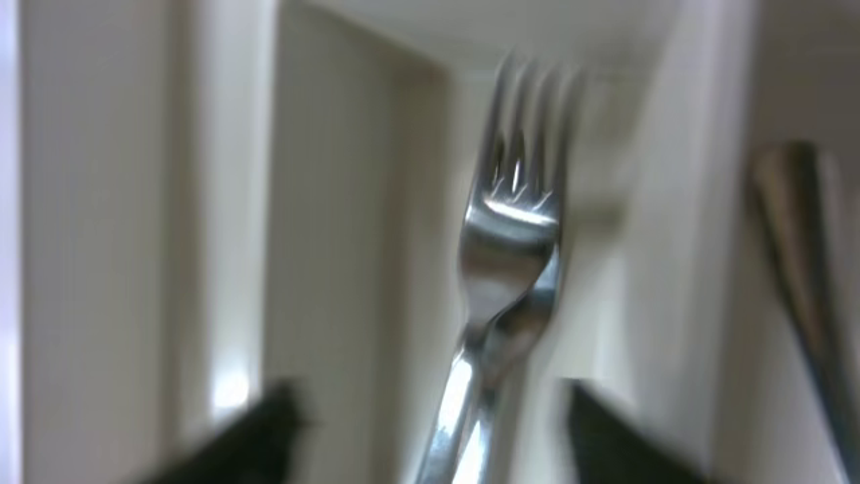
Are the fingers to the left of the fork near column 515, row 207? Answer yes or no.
Yes
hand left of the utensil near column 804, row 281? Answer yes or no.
Yes
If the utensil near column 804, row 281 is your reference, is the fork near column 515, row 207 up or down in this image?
Up
